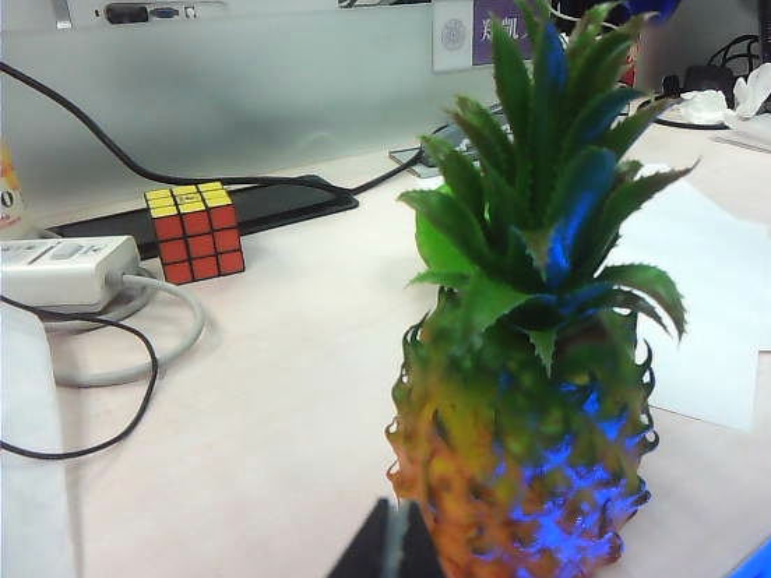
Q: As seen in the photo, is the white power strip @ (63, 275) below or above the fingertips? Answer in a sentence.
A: In the photo, the white power strip @ (63, 275) is above the fingertips.
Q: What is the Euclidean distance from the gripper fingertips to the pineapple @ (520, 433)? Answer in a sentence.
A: The distance separating the pineapple @ (520, 433) from the fingertips is 11.2 centimetres.
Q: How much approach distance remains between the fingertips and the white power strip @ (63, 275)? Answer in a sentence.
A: Along where the gripper points, the separation between its tips and the white power strip @ (63, 275) is 28.7 centimetres.
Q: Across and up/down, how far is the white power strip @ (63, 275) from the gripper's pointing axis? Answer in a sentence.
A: In the end effector's frame, pointing the fingers straight at the white power strip @ (63, 275) calls for a shift of 24.9 centimetres left and 13.1 centimetres down.
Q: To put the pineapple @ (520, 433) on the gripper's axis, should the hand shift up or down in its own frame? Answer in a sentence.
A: To aim directly at the pineapple @ (520, 433), the end effector must shift, in its own frame, down.
